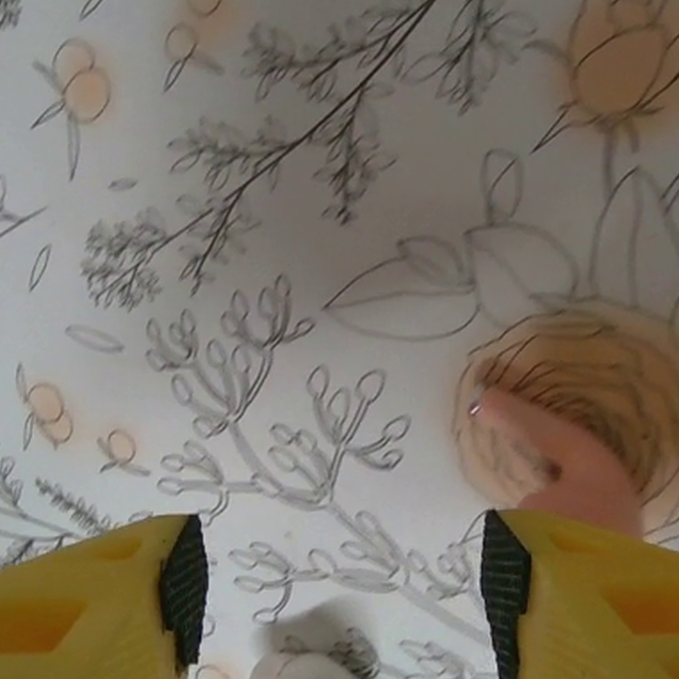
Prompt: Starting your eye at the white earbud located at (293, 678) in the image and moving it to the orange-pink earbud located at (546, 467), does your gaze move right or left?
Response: right

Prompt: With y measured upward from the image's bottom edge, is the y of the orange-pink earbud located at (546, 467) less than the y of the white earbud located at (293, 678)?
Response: no

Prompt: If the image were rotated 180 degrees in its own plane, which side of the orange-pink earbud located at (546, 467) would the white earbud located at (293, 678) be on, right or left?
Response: right

